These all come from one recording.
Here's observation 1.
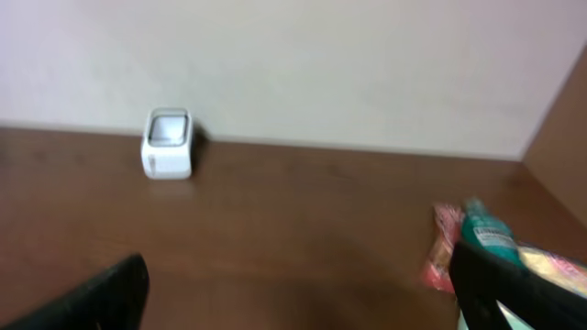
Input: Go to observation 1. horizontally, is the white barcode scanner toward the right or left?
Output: Left
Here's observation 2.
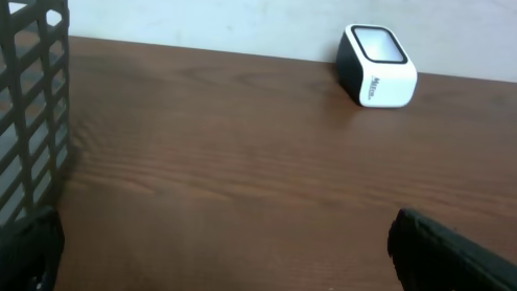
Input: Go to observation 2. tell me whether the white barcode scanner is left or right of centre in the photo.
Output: Right
